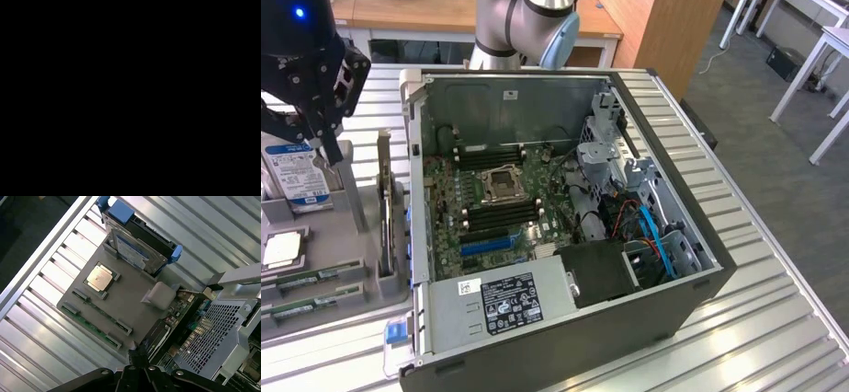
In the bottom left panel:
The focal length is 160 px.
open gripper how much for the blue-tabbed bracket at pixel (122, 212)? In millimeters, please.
Probably around 26 millimeters.
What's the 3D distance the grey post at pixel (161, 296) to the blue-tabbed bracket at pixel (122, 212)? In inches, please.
Somewhere around 4.5 inches.
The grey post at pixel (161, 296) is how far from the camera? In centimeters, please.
Roughly 20.7 centimeters.
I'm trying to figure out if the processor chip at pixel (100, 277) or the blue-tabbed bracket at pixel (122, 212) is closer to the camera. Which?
It looks like the blue-tabbed bracket is nearer.
